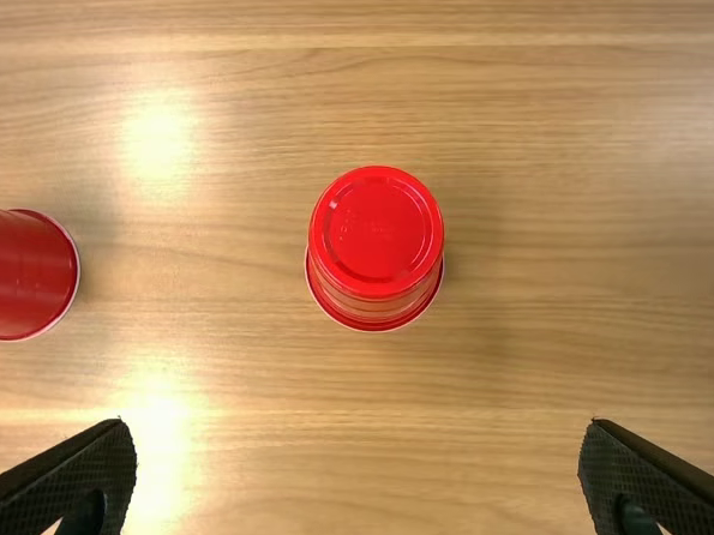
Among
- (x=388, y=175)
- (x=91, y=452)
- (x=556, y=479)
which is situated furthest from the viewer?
(x=556, y=479)

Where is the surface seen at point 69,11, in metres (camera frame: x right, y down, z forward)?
(-0.222, -0.198, 0.357)

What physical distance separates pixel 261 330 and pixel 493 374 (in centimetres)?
16.3

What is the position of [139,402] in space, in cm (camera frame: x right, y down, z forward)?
(-15.1, 9.4, 31.9)

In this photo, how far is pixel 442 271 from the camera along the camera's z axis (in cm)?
32.0

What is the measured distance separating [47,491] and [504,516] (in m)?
0.306

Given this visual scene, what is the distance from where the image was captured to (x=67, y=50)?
0.353 m

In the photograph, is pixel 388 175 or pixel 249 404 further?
pixel 249 404

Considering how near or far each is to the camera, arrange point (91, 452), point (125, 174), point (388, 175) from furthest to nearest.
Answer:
1. point (125, 174)
2. point (388, 175)
3. point (91, 452)

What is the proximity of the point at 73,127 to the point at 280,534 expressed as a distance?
32.8 cm

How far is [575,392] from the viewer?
31.4 cm

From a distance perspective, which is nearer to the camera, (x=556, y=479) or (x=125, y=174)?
(x=556, y=479)

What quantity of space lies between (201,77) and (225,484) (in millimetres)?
293

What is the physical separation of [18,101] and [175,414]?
264 millimetres

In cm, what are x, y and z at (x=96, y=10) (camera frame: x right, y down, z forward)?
(-20.0, -19.8, 35.7)

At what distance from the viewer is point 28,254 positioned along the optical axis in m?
0.291

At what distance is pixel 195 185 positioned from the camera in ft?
1.109

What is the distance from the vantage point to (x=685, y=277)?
32.2 centimetres

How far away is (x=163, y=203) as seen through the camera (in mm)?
337

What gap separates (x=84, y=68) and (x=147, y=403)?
25.5cm

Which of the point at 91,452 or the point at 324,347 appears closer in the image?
the point at 91,452

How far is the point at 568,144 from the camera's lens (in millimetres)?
335

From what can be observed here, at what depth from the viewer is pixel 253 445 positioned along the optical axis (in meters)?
0.314
